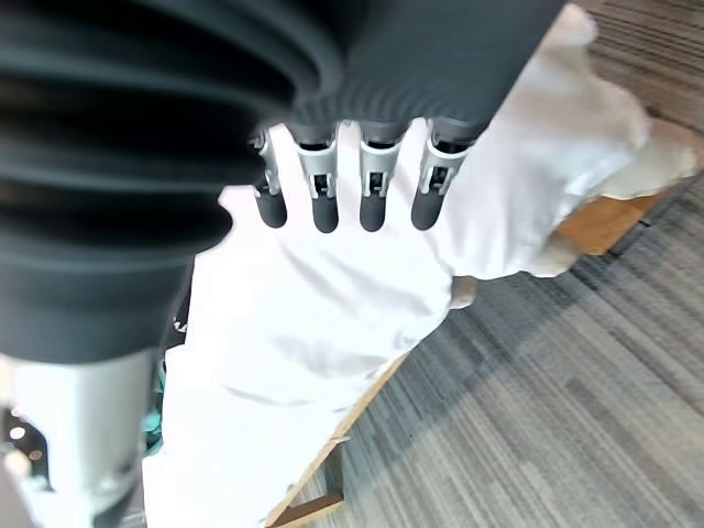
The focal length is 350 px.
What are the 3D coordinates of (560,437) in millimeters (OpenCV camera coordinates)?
(426, 297, 661)

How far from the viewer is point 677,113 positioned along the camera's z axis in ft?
1.778

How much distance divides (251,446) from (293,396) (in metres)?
0.147

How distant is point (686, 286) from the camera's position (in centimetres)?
52.2

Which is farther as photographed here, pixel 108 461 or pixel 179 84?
pixel 108 461

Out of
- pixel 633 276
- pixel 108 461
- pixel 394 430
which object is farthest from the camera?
pixel 394 430

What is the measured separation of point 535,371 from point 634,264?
0.260 m

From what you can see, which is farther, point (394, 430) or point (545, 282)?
point (394, 430)

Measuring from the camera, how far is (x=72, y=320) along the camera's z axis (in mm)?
90

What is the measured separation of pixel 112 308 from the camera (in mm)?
93

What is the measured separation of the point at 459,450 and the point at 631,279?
1.732ft

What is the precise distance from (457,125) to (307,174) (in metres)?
0.067

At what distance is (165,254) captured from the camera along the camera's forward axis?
0.241 ft

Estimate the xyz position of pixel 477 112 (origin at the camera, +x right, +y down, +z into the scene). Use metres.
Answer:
(0.035, -0.042, 0.087)

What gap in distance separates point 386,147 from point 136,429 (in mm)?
163

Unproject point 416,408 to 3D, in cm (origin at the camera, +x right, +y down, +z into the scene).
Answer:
(22.2, 35.2, 95.8)

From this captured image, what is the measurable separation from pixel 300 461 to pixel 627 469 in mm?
545

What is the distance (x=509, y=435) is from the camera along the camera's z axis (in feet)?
2.434

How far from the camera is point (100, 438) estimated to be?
0.466 ft

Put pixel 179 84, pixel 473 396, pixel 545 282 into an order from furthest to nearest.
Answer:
pixel 473 396
pixel 545 282
pixel 179 84

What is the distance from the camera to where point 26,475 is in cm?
17.9

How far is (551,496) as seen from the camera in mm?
671

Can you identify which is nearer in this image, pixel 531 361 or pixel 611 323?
pixel 611 323
